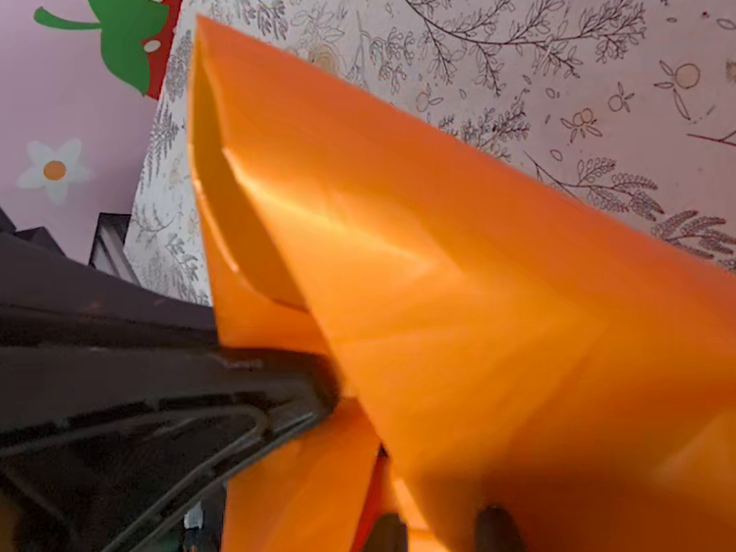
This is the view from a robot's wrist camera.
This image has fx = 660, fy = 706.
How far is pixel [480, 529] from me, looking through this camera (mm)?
92 mm
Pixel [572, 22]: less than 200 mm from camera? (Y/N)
N
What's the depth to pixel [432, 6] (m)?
0.309 m
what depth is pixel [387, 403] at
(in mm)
104 mm
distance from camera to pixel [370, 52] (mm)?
349 mm
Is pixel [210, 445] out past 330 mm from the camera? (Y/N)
N
